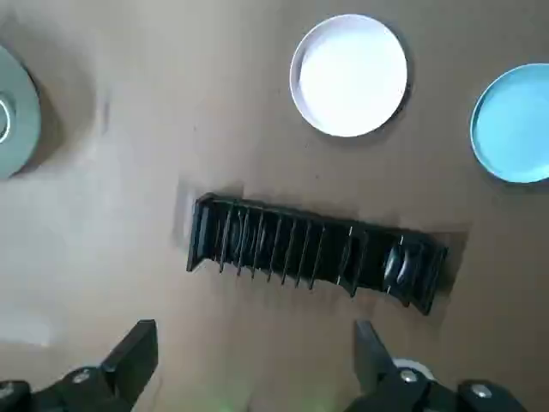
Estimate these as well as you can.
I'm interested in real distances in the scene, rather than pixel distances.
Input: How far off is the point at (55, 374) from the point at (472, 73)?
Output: The point at (472, 73) and the point at (55, 374) sit about 0.954 m from each other.
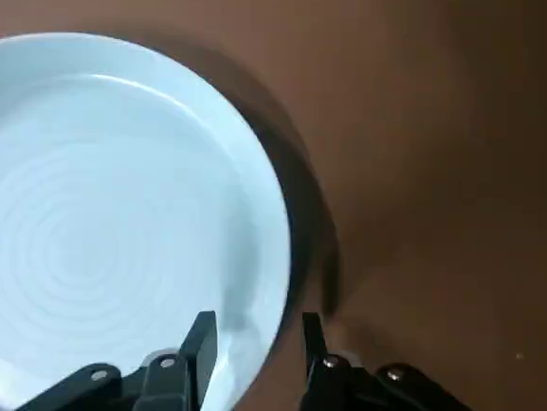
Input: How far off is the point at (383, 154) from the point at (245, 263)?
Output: The point at (245, 263) and the point at (383, 154) sit about 0.085 m from each other.
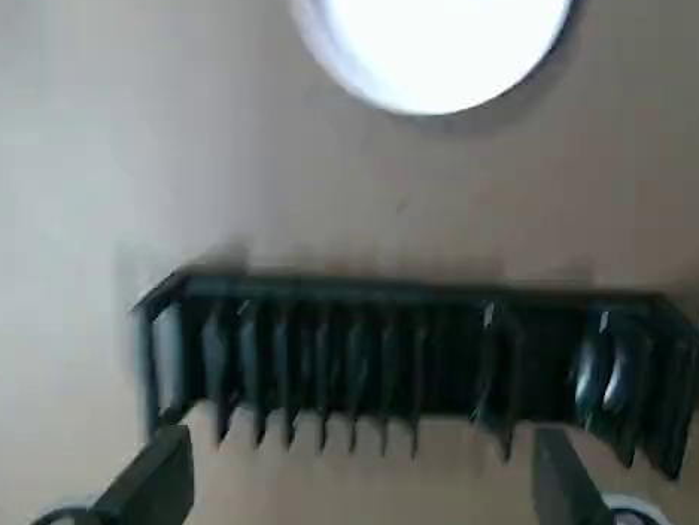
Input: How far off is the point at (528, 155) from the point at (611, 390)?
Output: The point at (611, 390) and the point at (528, 155) sit about 0.195 m from each other.
